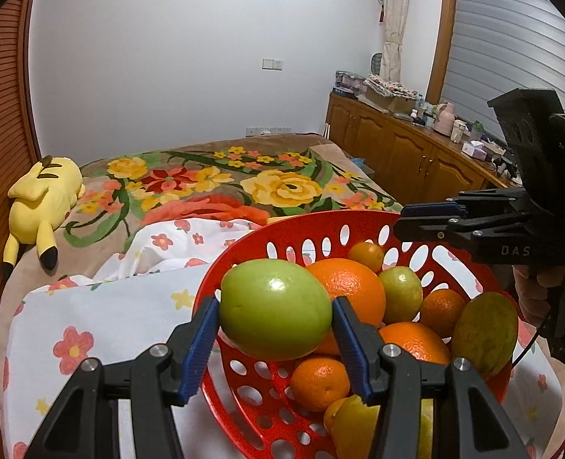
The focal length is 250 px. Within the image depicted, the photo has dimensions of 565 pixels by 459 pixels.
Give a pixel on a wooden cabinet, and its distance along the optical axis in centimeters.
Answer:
(401, 146), 147.8 centimeters

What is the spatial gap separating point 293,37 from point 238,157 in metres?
1.30

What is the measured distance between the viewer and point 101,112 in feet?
4.39

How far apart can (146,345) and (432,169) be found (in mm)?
1589

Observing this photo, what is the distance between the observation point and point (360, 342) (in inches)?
3.29

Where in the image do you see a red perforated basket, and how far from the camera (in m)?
(320,219), 0.230 m

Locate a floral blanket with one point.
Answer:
(279,182)

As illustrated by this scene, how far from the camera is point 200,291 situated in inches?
5.10

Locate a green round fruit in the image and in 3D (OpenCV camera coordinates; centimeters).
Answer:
(275,308), at (-0.3, 3.3, 10.1)

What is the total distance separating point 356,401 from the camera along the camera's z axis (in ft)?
0.33

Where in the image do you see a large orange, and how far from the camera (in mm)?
(352, 288), 170 mm

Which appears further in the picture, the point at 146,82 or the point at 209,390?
the point at 146,82

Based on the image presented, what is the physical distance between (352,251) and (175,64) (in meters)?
1.86

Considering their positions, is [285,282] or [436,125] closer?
[285,282]

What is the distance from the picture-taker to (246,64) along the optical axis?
1.61 metres

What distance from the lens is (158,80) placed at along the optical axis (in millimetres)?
1411

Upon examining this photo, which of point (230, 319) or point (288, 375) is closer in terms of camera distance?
point (230, 319)

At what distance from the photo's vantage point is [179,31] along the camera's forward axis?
1233 millimetres

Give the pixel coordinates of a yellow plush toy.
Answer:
(41, 207)

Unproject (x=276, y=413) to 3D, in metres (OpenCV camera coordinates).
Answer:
(-0.003, 0.115, 0.126)

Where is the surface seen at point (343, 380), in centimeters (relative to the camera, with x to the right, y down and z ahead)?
(4.5, 10.9, 15.5)

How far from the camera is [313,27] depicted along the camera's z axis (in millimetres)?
1557

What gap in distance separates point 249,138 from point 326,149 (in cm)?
43.4
